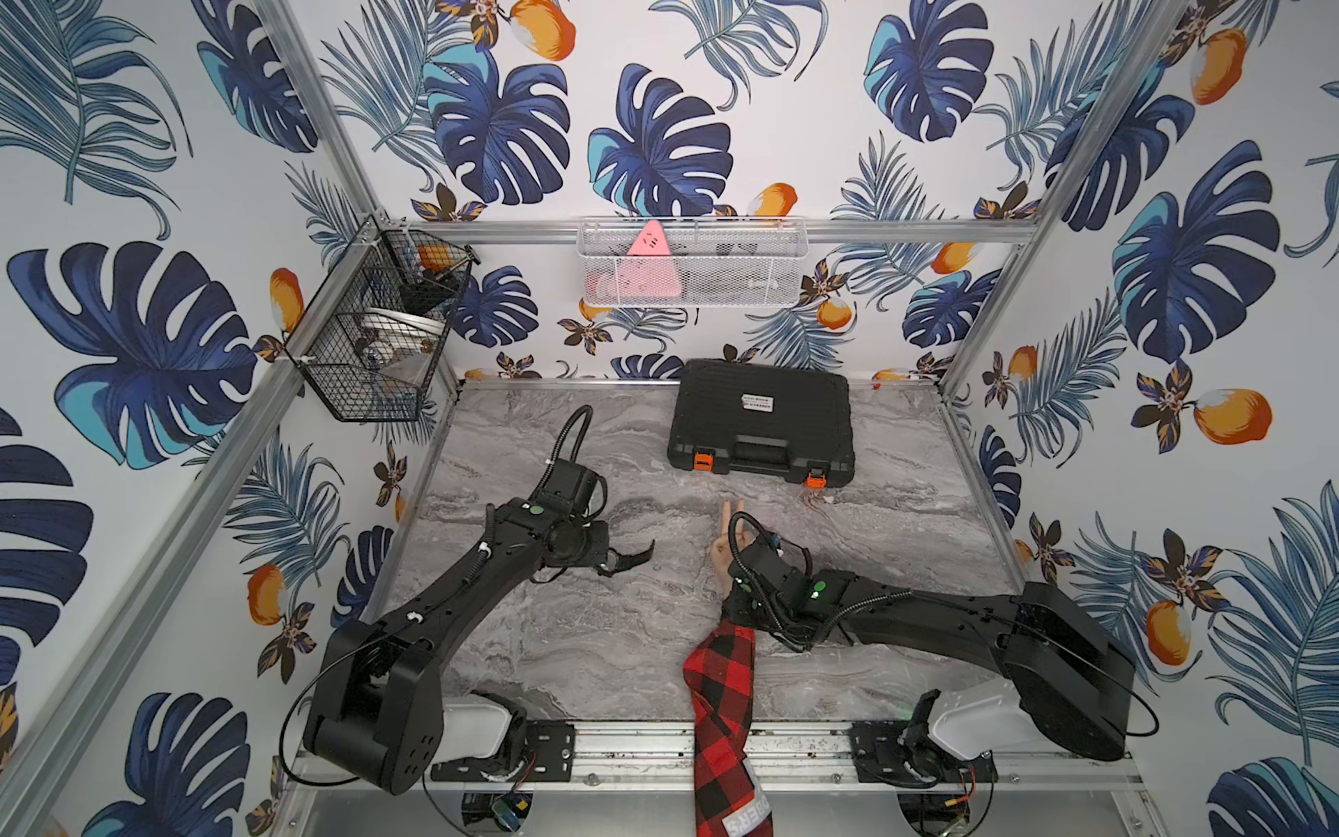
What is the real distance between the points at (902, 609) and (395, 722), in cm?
48.0
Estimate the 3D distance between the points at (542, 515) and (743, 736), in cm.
44.6
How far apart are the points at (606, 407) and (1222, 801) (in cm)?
112.4
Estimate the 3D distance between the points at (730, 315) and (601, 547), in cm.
60.8
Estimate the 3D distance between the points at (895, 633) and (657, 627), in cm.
44.1
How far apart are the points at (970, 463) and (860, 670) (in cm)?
56.9
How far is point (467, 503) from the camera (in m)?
1.040
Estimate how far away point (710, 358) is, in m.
1.231
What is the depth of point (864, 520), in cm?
101.3
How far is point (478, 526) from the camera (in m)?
1.008
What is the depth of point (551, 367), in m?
1.264
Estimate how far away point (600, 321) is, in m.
1.152
